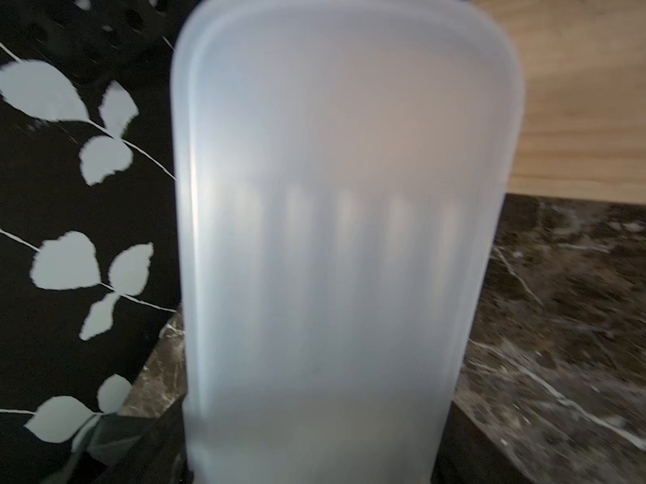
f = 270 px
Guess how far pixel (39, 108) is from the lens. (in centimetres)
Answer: 37.7
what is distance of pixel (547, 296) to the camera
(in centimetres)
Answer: 31.8
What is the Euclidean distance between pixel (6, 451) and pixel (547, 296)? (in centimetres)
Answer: 81.2
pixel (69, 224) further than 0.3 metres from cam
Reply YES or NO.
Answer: YES
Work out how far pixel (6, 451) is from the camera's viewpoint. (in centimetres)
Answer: 40.3
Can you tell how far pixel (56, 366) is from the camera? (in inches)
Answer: 17.3
